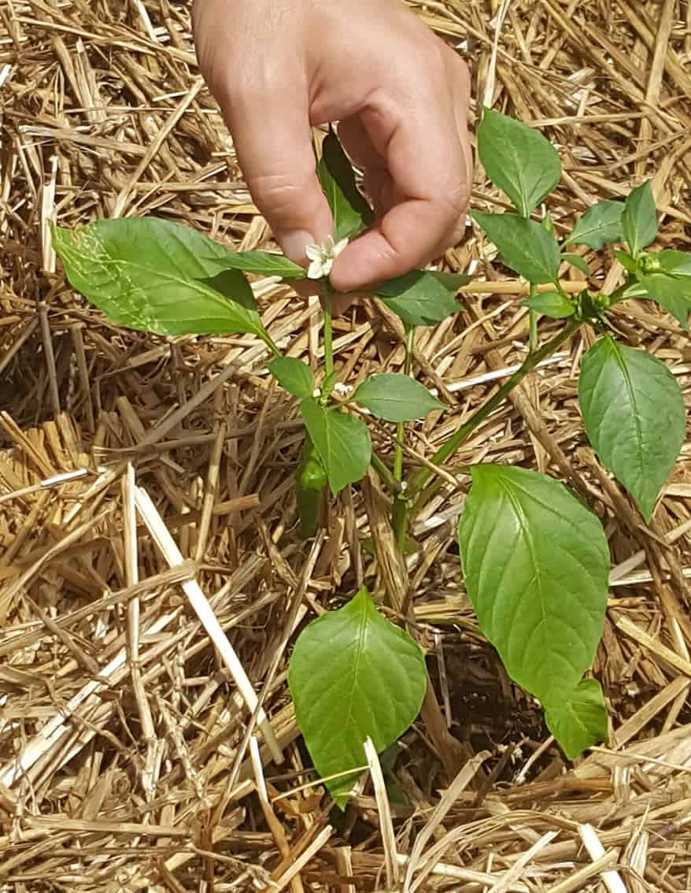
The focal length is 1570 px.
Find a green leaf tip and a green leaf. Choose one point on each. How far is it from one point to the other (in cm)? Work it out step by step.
Green leaf tip: at (354, 687), depth ~ 57.8 cm
Green leaf: at (533, 575), depth ~ 56.3 cm
Offset across the image ~ 7.7 cm
Depth offset = 57.8 - 56.3 = 1.5 cm
Total distance = sqrt(offset across the image**2 + depth offset**2) = sqrt(7.7**2 + 1.5**2) = 7.8 cm
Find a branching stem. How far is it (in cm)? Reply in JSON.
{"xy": [490, 406], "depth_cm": 59.3}
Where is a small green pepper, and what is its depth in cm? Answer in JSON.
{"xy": [310, 488], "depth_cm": 63.7}
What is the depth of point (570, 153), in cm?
84.5
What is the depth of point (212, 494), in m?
0.688
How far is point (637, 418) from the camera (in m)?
0.546
